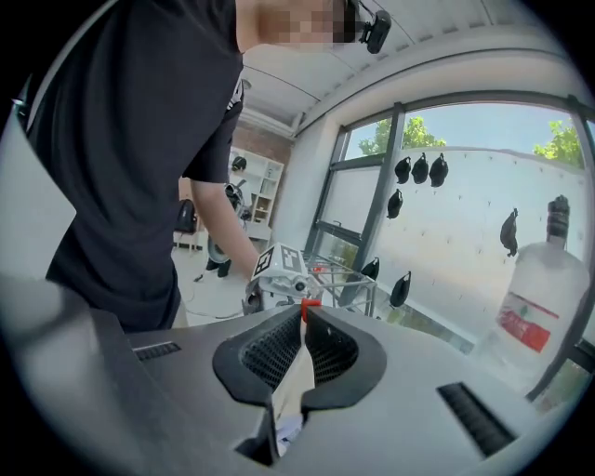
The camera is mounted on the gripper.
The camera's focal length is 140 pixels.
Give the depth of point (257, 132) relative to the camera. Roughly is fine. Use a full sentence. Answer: From the lens, point (257, 132) is about 221 cm away.
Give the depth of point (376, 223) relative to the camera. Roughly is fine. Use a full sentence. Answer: From the lens, point (376, 223) is about 116 cm away.
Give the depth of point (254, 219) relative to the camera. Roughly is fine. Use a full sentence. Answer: From the lens, point (254, 219) is about 250 cm away.
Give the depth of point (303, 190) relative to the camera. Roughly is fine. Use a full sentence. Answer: From the lens, point (303, 190) is about 186 cm away.
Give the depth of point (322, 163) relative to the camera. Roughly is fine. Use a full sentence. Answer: From the lens, point (322, 163) is about 180 cm away.
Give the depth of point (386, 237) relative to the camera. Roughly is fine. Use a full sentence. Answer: From the lens, point (386, 237) is about 112 cm away.
